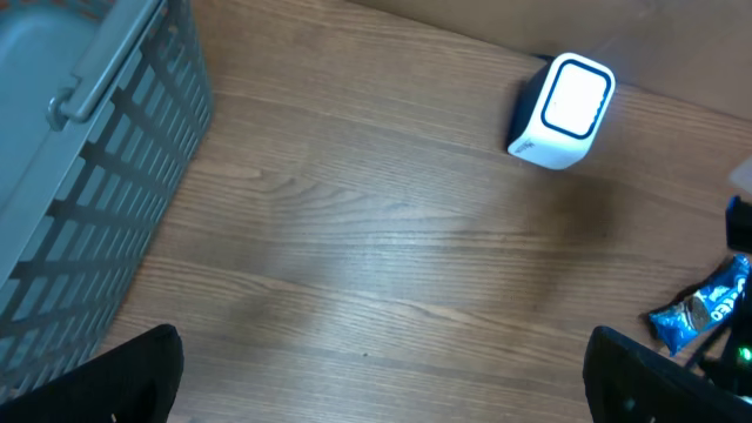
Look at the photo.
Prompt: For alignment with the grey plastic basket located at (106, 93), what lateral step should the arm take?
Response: left by 13.7 centimetres

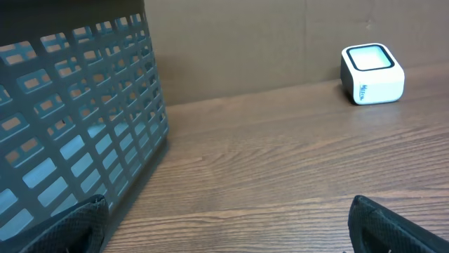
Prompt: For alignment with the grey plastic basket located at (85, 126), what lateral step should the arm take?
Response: left by 14.6 centimetres

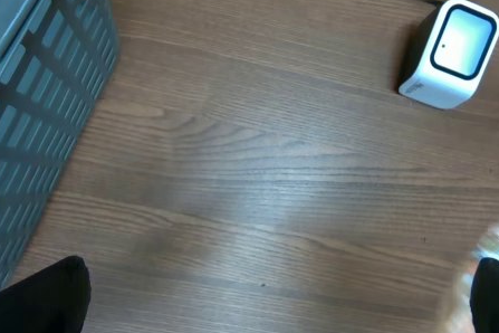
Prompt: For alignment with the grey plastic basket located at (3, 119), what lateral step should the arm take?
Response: left by 17.6 centimetres

